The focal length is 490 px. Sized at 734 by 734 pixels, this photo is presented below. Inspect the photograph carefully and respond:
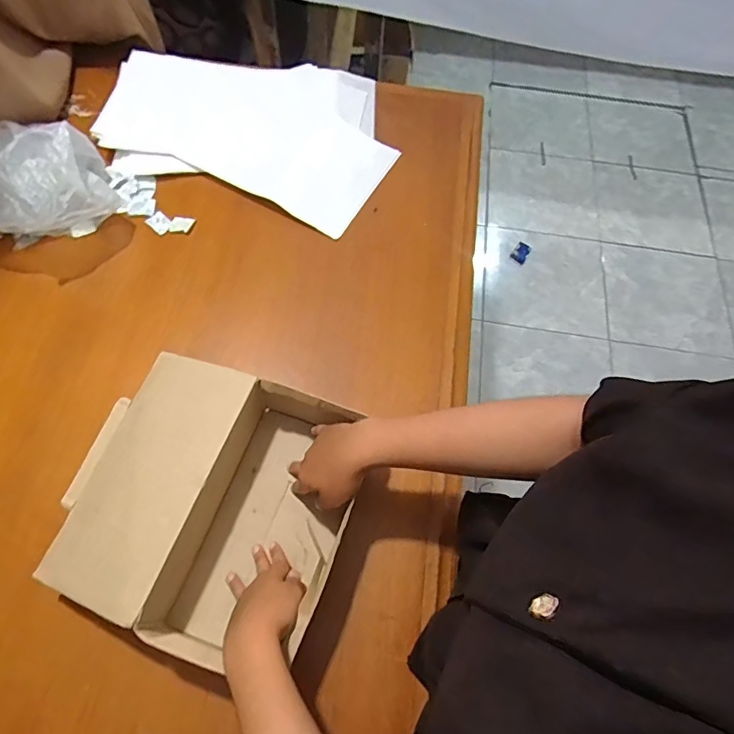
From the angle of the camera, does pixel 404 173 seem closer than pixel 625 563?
No

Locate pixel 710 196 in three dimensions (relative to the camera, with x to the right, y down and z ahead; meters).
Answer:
(1.119, -0.556, 1.675)

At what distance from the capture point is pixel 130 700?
489 mm

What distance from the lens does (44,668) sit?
489 millimetres

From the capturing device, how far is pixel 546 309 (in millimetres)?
1576

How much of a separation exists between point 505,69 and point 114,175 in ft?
5.465

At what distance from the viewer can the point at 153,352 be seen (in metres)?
0.647

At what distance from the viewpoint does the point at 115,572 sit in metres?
0.453

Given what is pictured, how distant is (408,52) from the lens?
5.768 feet

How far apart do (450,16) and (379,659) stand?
3.922 ft

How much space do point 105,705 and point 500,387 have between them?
119.8cm

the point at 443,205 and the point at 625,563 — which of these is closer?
the point at 625,563

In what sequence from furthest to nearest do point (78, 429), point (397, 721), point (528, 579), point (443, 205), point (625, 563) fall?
1. point (443, 205)
2. point (78, 429)
3. point (397, 721)
4. point (528, 579)
5. point (625, 563)

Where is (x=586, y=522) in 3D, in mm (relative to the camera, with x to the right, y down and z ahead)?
(115, 82, 265)

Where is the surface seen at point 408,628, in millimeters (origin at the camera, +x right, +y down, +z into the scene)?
(43, 280, 529)

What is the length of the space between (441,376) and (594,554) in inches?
16.30

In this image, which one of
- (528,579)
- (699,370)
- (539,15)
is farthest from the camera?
(699,370)

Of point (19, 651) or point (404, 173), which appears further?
point (404, 173)

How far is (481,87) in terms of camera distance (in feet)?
6.564

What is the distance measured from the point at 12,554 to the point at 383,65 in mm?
1886

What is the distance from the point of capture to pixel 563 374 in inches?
57.86

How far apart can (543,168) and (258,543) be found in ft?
5.498

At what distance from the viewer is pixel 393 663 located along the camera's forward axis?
51.1cm
